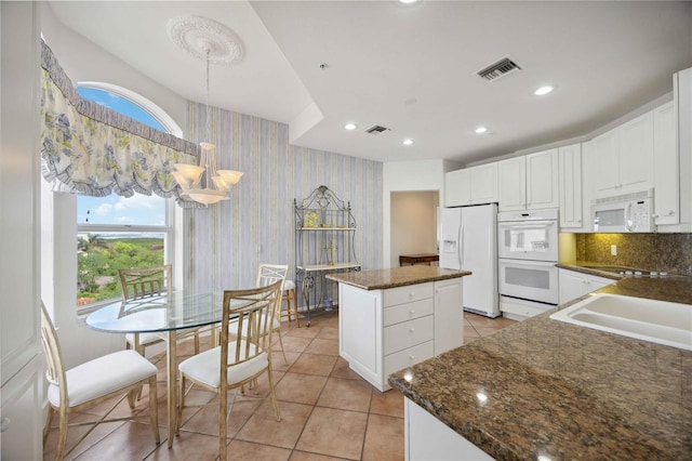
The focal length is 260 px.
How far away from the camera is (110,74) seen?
239cm

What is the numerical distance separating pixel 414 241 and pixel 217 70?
518 centimetres

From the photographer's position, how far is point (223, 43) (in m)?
2.15

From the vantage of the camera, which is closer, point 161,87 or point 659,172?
point 659,172

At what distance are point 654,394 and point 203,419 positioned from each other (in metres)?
2.25

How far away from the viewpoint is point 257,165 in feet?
11.9

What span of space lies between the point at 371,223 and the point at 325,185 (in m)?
1.09

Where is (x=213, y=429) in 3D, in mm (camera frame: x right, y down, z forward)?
(-860, 1288, 1712)

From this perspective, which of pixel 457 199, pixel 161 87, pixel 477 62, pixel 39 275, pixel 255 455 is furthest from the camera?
pixel 457 199

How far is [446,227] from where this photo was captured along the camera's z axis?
4.30m

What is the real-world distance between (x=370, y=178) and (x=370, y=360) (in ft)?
10.8

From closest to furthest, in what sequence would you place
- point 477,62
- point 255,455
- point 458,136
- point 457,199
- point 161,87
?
point 255,455 < point 477,62 < point 161,87 < point 458,136 < point 457,199

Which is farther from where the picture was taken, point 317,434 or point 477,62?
point 477,62

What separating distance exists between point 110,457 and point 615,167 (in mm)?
4501

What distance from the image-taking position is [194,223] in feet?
10.3

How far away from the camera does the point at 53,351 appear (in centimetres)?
128

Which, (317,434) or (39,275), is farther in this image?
(317,434)

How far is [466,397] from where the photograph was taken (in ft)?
1.98

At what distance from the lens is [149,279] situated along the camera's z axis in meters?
2.45

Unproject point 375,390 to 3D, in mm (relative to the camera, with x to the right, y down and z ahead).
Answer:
(239, 1284, 2123)

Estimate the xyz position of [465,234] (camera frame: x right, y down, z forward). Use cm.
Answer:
(183, 6, 404)

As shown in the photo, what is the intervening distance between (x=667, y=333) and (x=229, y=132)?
4.01 metres

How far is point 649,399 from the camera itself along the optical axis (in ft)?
1.91
